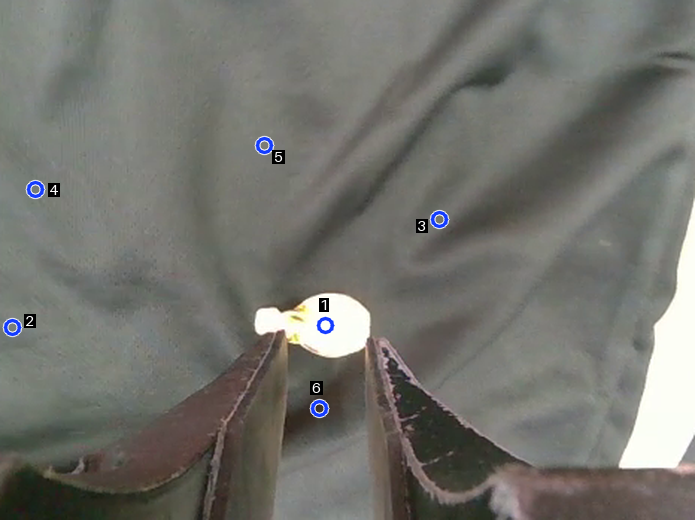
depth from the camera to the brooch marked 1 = 178 mm
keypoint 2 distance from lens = 175 mm
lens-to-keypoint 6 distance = 188 mm
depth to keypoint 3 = 170 mm
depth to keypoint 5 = 160 mm
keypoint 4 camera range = 162 mm
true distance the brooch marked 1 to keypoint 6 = 30 mm
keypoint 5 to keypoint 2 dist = 95 mm
